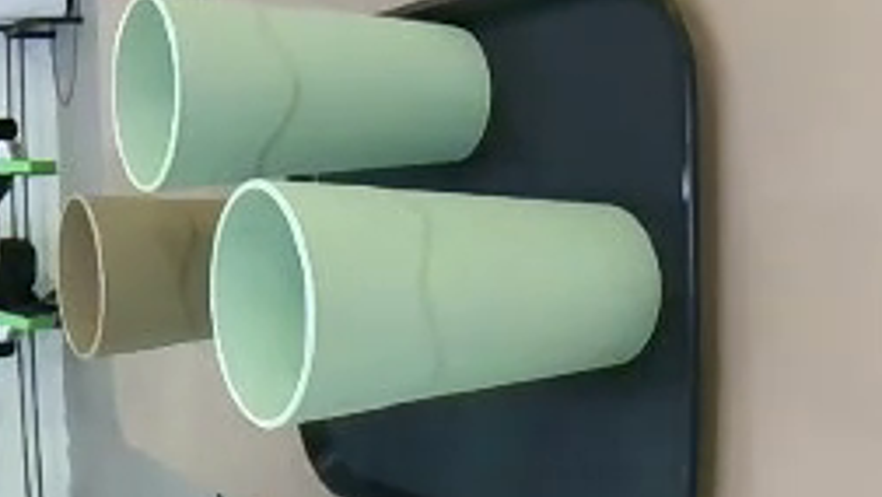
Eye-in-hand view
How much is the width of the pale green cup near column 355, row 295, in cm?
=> 7 cm
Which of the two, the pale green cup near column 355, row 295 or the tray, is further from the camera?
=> the tray
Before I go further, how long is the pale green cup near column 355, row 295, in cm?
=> 17 cm
